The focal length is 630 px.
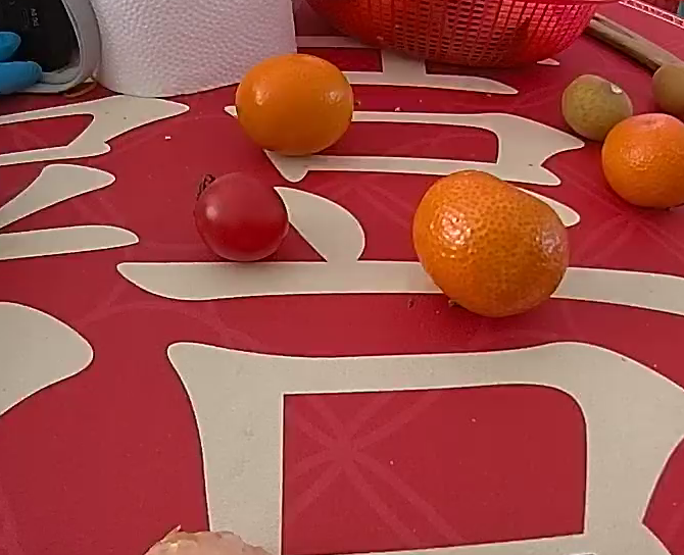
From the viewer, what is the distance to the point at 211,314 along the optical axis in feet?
0.498

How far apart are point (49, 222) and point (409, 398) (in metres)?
0.118

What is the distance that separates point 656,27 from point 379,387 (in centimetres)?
37.2

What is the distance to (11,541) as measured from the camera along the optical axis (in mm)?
105

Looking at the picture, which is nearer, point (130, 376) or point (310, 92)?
point (130, 376)

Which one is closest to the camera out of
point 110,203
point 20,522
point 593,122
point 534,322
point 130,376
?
point 20,522

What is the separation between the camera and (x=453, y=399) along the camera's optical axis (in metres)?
0.139

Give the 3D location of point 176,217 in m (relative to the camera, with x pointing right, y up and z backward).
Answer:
(-0.048, 0.018, -0.178)

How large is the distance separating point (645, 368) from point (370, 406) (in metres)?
0.076

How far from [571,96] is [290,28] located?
11.3 centimetres

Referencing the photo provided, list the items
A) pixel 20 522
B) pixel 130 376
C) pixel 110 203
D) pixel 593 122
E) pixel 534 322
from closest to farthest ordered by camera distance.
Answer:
1. pixel 20 522
2. pixel 130 376
3. pixel 534 322
4. pixel 110 203
5. pixel 593 122

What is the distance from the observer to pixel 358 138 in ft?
0.703

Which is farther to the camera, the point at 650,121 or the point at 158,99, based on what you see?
the point at 158,99

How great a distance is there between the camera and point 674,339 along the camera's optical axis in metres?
0.160

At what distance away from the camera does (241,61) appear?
233 millimetres

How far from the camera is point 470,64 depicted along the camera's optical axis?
26.2cm

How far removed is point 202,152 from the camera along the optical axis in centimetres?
20.4

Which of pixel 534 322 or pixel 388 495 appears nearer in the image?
pixel 388 495

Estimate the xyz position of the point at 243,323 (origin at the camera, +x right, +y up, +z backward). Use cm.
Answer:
(-2.4, -1.1, -15.1)

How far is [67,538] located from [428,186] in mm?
145

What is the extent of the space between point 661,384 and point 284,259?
0.105m

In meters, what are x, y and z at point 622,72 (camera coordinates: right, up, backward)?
(0.145, 0.110, -0.292)

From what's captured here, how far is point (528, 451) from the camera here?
130mm
